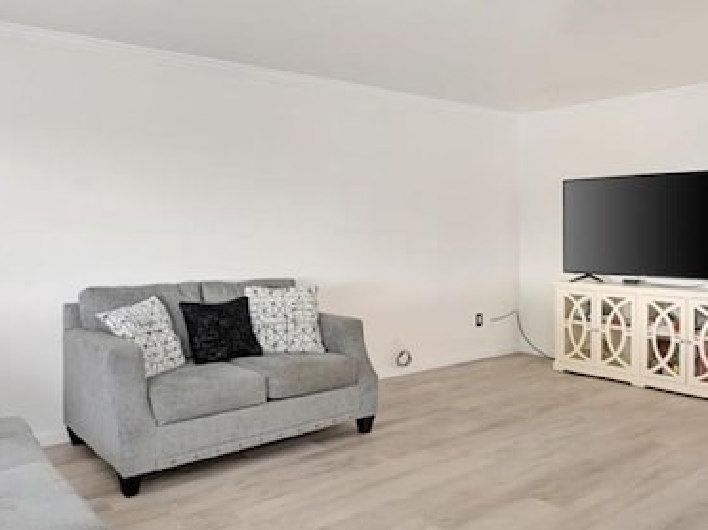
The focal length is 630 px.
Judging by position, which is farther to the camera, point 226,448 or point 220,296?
point 220,296

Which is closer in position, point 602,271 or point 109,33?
point 109,33

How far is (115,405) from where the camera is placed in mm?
2890

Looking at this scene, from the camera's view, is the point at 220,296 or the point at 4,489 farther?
the point at 220,296

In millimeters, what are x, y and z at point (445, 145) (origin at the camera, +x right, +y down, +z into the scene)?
(806, -1067, 5547)

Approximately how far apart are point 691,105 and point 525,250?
194 cm

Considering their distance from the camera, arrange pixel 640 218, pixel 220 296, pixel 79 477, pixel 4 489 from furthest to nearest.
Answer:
1. pixel 640 218
2. pixel 220 296
3. pixel 79 477
4. pixel 4 489

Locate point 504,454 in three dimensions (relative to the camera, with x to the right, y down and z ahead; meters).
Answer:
(0.80, 1.01, 3.50)

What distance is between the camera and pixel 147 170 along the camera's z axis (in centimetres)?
386

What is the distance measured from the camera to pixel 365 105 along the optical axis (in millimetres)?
4953

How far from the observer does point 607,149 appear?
5.49m

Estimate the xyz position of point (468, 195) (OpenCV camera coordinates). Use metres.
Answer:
(1.04, -0.65, 5.78)

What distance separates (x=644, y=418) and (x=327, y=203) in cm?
258

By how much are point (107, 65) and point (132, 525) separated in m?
2.54

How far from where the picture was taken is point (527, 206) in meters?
6.18

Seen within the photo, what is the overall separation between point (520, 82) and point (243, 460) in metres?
3.36

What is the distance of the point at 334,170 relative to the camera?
481 centimetres

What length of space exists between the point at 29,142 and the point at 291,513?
2426 mm

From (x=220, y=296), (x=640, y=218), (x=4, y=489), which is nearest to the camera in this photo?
(x=4, y=489)

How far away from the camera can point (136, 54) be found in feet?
12.3

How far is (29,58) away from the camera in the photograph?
3383mm

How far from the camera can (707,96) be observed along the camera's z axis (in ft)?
15.8

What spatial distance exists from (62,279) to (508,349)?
419cm
